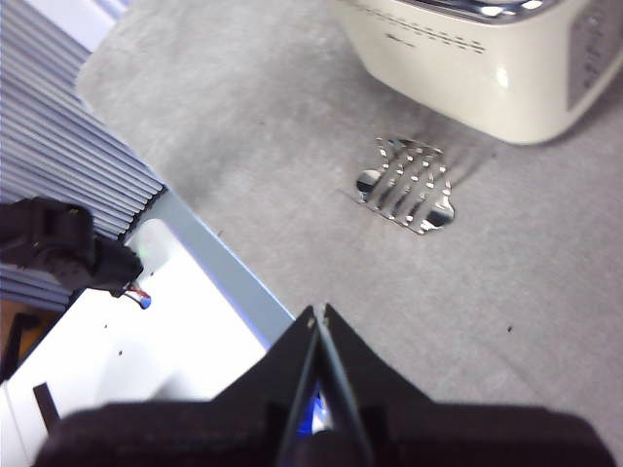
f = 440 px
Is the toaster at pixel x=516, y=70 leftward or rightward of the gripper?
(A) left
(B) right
B
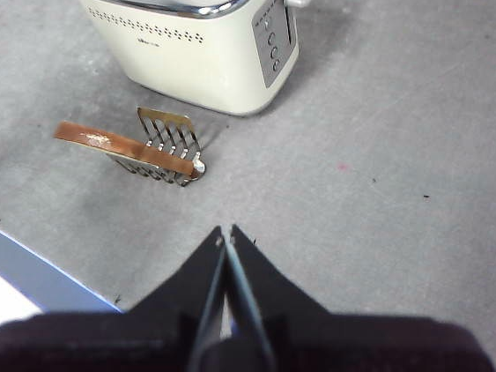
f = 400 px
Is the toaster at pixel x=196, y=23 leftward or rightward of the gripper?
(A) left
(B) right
A
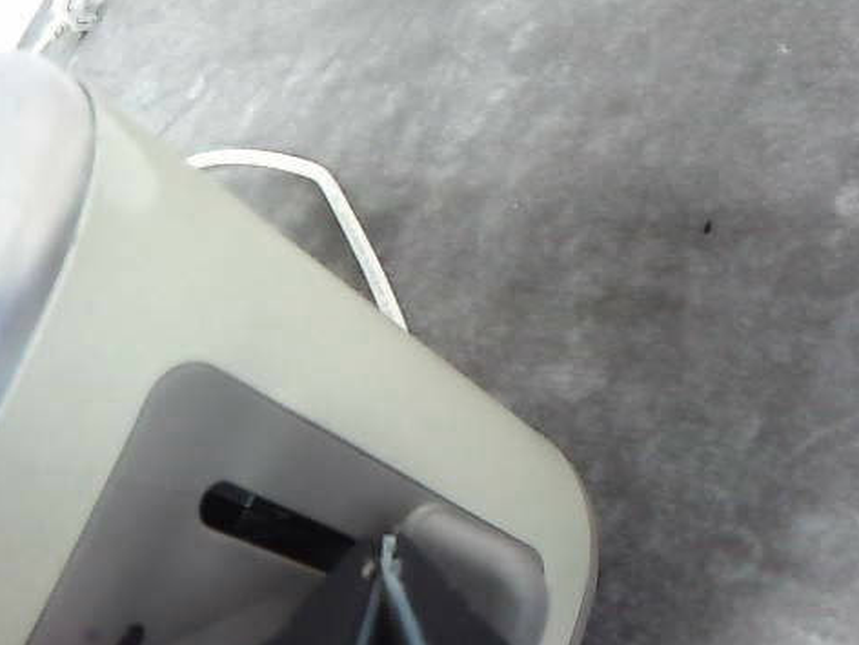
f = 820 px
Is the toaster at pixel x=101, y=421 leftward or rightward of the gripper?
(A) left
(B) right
A
